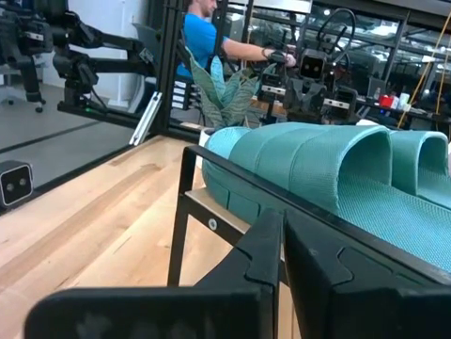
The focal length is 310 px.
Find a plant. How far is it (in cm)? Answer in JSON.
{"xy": [225, 97], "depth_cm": 59.4}
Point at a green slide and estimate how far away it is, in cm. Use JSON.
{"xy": [326, 161], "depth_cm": 16.4}
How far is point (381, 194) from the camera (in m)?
0.213
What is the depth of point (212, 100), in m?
0.591
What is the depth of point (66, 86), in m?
0.803
